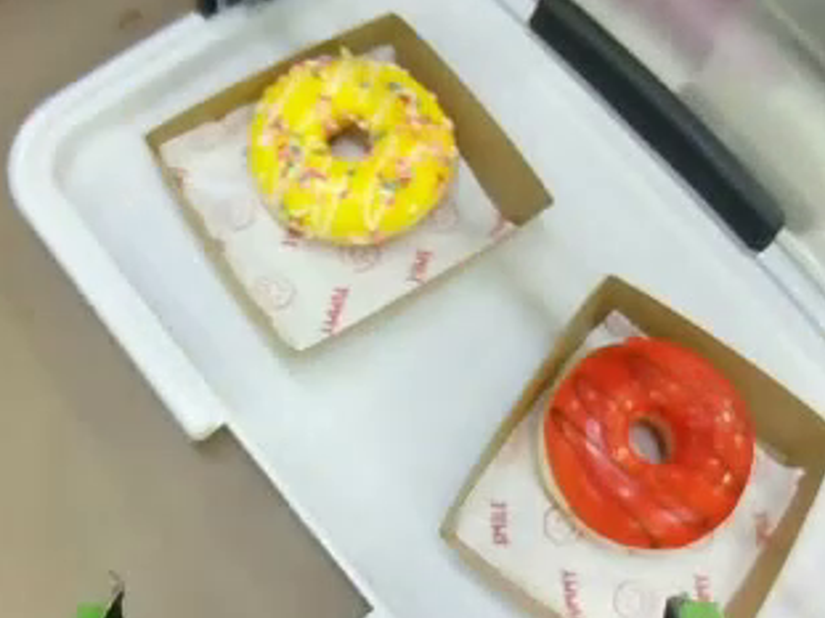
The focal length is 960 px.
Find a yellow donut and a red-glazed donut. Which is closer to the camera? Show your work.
Yellow donut: pixel (340, 202), depth ≈ 41.6 cm
Red-glazed donut: pixel (643, 502), depth ≈ 37.6 cm
Compare the depths: 37.6 < 41.6
Closer: red-glazed donut
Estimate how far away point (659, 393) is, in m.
0.391
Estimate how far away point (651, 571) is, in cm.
40.2
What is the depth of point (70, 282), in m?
0.432
